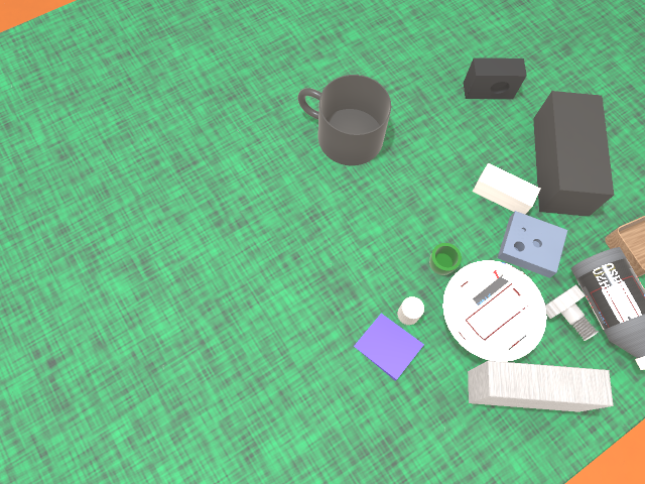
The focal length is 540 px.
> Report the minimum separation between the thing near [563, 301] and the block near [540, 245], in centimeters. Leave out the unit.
2.4
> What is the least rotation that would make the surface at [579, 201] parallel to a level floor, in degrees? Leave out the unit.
90
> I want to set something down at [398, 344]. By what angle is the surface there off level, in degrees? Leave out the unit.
11
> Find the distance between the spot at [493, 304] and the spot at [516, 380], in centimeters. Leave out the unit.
12.6
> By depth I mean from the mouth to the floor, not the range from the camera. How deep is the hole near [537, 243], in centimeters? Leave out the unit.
0.7
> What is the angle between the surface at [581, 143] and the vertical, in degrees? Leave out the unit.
90
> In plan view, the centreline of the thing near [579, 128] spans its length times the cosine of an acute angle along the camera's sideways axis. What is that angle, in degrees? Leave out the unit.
85
